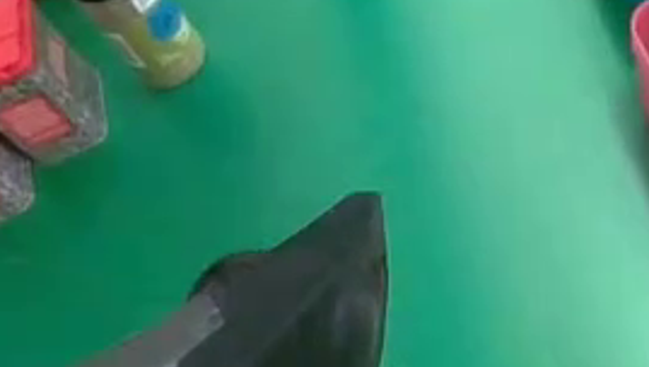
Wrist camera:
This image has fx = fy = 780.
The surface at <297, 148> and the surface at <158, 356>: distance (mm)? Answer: approximately 412 millimetres
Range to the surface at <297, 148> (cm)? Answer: approximately 47.9 centimetres
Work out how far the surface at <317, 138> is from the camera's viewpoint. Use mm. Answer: approximately 478 millimetres
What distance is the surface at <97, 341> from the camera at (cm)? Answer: approximately 45.9 centimetres
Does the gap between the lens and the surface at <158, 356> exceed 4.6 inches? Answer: nope
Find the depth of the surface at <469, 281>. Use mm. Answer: approximately 406 millimetres
